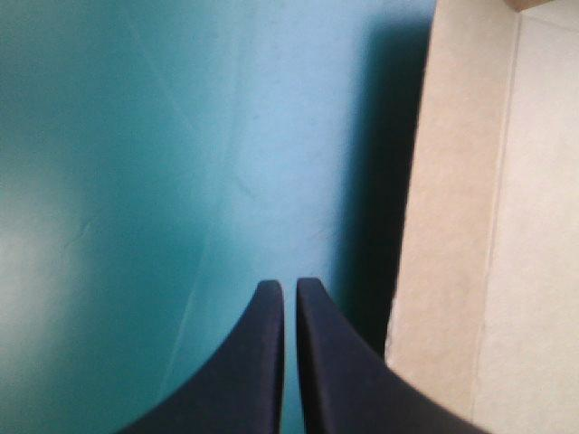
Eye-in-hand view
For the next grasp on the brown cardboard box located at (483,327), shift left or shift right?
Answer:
right
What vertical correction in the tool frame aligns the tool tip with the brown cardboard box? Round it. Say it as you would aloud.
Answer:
down by eleven centimetres
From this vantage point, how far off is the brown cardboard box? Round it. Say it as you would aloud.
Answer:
twenty-nine centimetres
